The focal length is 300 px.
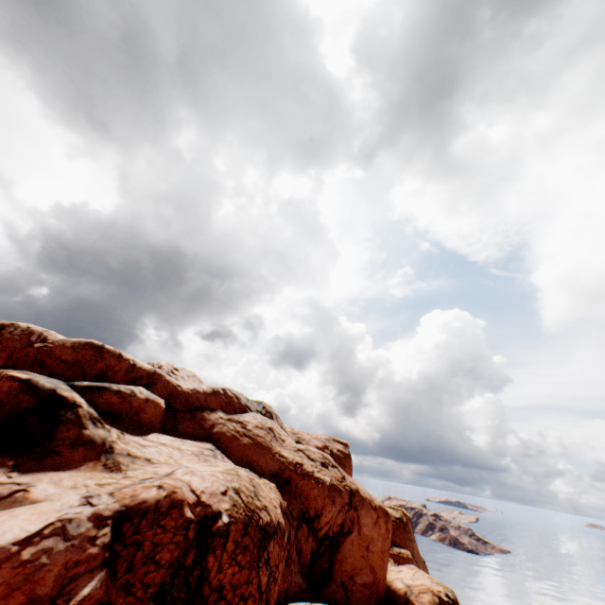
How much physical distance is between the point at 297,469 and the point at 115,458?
15833 millimetres

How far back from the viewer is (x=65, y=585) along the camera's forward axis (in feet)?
36.3

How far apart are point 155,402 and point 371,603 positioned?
89.8ft

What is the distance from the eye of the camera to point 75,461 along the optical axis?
16984 millimetres

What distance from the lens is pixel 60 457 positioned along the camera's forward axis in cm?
1694

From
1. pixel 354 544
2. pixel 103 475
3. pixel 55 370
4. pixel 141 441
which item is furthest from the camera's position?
pixel 354 544

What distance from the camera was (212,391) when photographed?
32.0 metres

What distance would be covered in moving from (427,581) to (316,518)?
55.8 feet

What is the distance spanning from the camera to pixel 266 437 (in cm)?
3023

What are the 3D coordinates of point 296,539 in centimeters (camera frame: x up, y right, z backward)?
(-1840, -48, -2350)

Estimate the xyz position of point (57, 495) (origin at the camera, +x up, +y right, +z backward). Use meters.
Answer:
(-9.01, -11.44, -14.10)

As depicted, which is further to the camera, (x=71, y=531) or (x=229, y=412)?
(x=229, y=412)

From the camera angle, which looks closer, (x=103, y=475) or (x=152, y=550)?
(x=152, y=550)

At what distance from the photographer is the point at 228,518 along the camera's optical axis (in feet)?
50.8

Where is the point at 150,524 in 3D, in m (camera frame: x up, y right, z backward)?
(-9.99, -6.84, -13.63)

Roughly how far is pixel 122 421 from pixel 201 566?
12.4 meters

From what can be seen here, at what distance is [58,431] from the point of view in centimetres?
1802

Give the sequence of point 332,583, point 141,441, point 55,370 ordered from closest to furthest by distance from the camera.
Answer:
point 141,441, point 55,370, point 332,583

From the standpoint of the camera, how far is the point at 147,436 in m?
22.5

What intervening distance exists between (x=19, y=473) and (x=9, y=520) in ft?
13.7

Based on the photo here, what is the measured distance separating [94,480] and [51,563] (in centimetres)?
545

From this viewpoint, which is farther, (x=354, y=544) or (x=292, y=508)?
(x=354, y=544)

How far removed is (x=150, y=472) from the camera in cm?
1753
